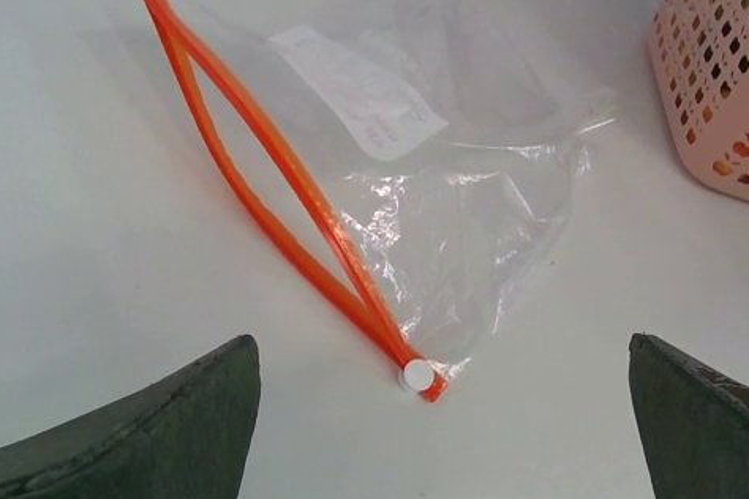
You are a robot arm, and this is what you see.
(1) Which direction, left or right, aligns the end effector with the white label?
Solution: left
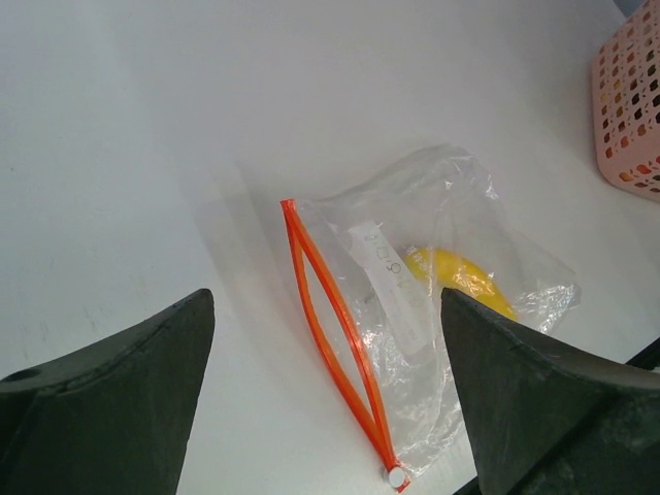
(2) Which direction, left or right, aligns the end effector with the white label?
Solution: right
